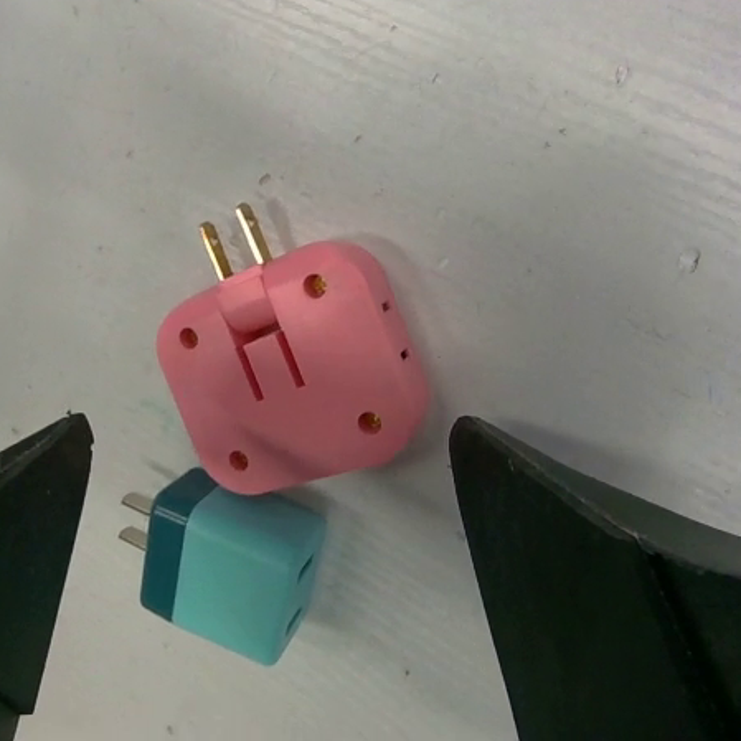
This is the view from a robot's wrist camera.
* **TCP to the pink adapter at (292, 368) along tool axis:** 1.9 cm
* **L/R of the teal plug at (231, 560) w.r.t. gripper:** left
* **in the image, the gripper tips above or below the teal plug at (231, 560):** above
